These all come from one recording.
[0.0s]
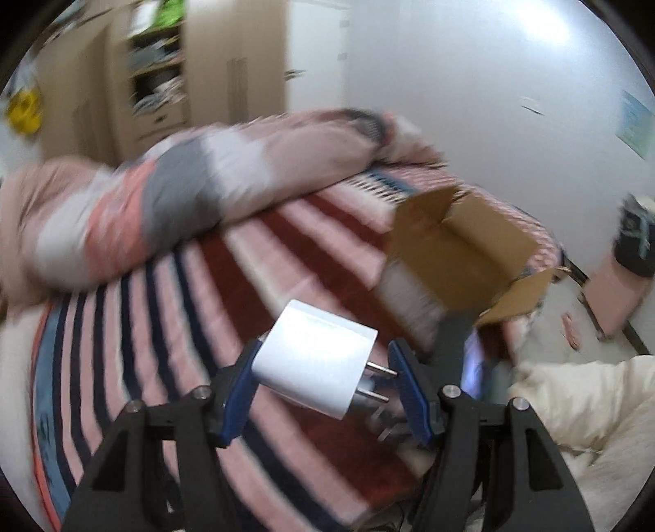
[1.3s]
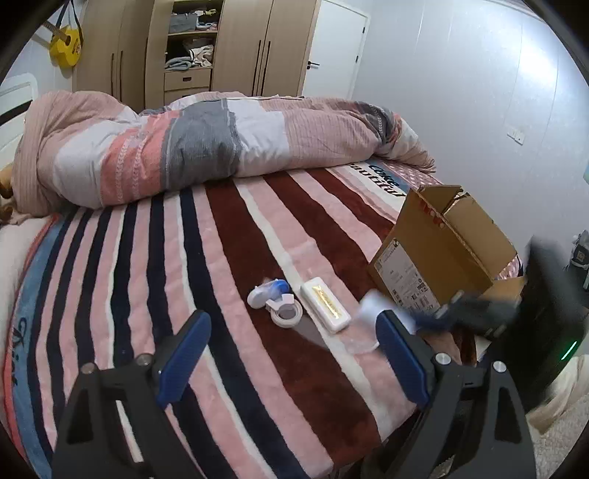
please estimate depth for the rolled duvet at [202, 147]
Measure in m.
0.439 meters

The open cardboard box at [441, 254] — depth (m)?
0.220 meters

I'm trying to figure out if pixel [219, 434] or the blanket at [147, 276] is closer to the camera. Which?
pixel [219, 434]

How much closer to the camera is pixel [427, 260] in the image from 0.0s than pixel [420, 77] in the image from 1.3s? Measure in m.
1.282 meters

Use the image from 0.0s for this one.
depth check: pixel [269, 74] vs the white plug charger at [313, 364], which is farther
pixel [269, 74]

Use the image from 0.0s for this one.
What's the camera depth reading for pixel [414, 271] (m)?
0.283 meters

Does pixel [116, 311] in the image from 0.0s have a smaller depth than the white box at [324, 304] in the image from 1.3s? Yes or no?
no

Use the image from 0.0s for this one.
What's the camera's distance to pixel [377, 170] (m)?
0.836 meters

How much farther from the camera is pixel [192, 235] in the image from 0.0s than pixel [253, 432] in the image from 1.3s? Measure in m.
0.337 meters

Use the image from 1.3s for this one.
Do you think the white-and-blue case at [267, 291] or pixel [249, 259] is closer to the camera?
the white-and-blue case at [267, 291]

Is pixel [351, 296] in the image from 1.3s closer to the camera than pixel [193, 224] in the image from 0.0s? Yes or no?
yes

